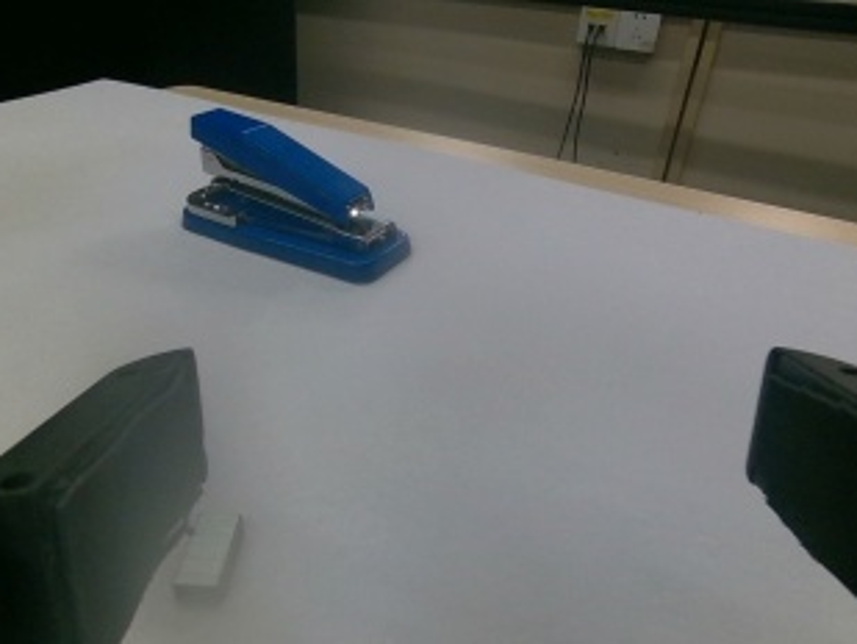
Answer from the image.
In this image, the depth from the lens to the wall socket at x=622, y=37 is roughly 131.1 cm.
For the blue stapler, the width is 5.9 cm.
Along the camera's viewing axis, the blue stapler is 32.5 cm out.
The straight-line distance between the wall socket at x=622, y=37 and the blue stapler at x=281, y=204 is 125.2 cm.
